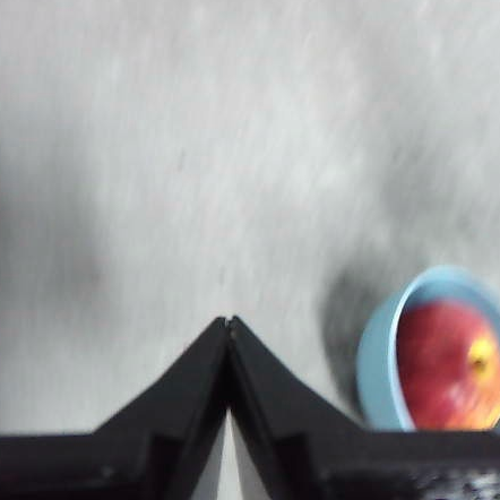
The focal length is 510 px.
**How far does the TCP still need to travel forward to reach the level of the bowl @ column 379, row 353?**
About 12 centimetres.

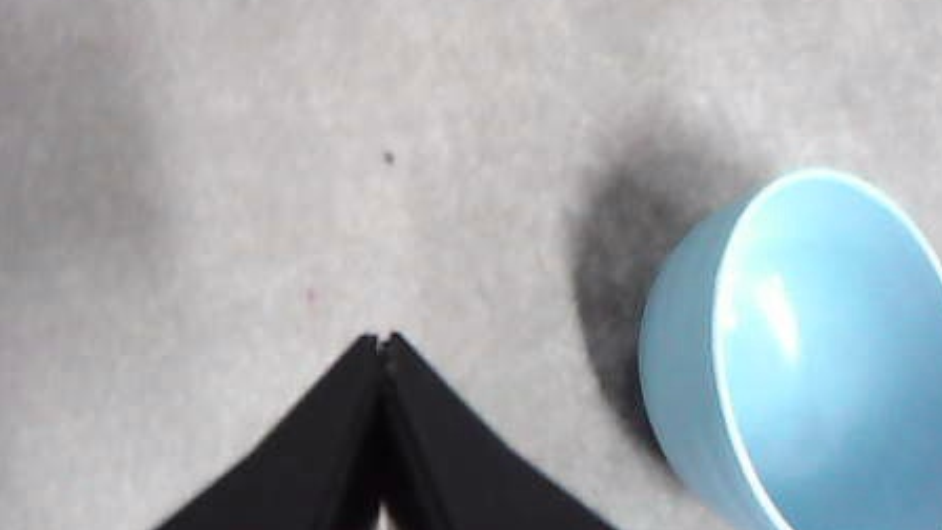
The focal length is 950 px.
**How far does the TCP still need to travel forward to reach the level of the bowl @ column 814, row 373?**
About 18 centimetres.

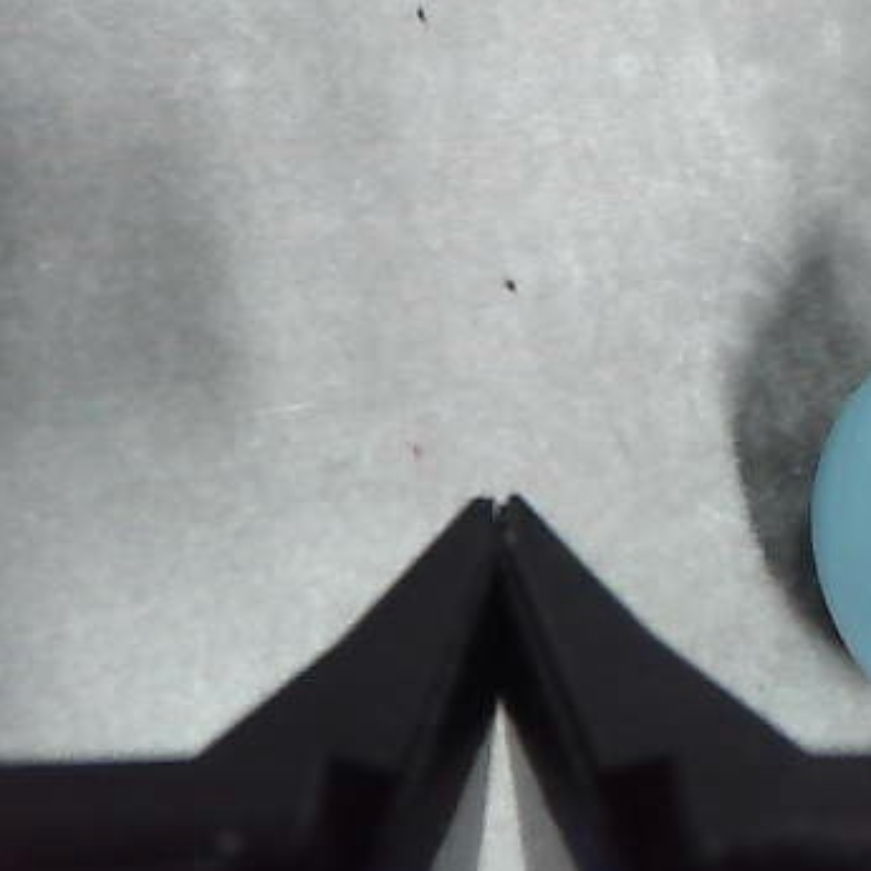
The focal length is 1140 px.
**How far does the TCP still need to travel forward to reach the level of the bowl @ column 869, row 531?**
About 11 centimetres.

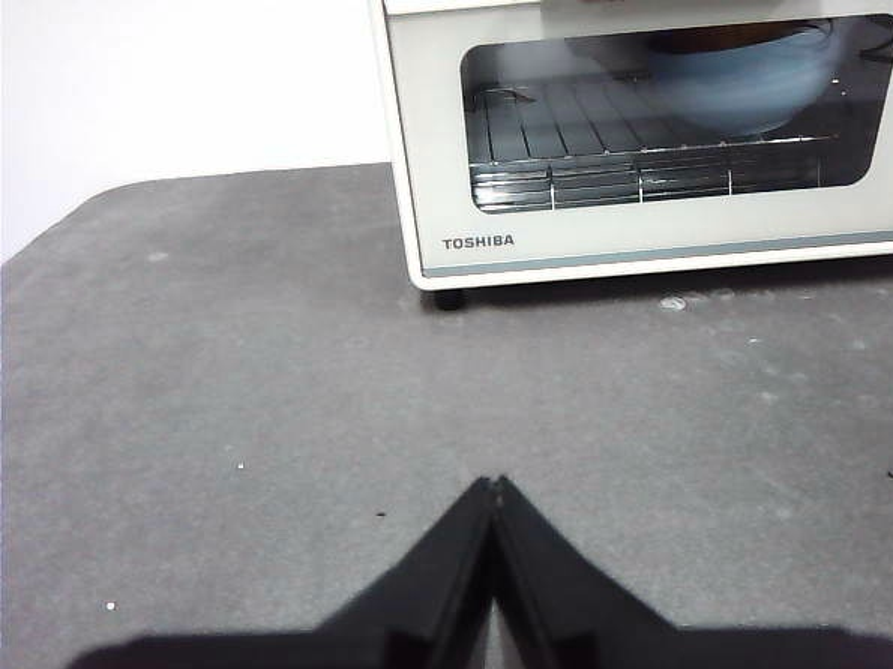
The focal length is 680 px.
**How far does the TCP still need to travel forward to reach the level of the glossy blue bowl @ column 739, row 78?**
About 27 centimetres.

